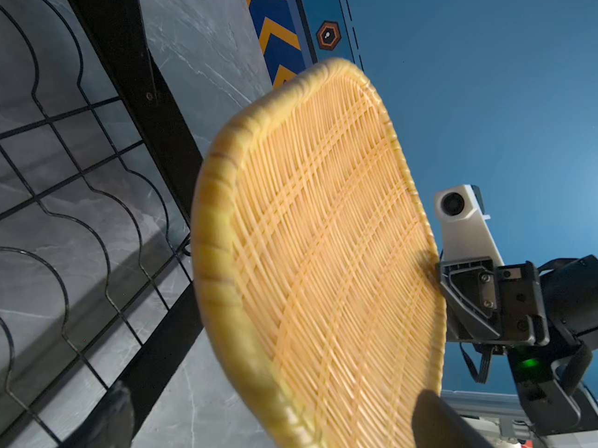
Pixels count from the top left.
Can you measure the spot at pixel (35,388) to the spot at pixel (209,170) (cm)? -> approx. 19.3 centimetres
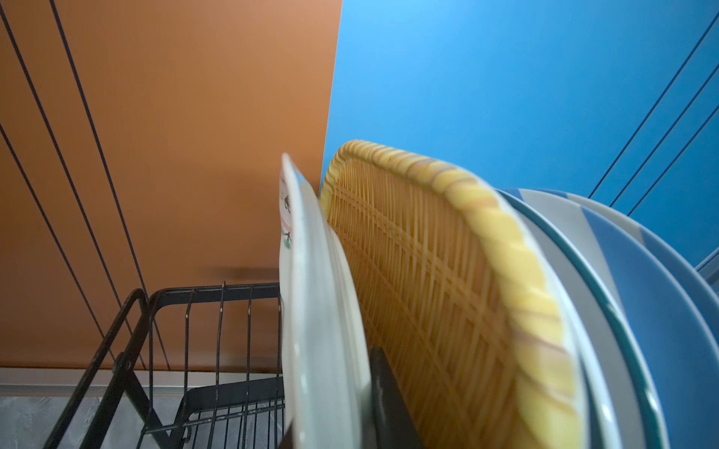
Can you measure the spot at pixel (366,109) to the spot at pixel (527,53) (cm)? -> approx. 14.7 centimetres
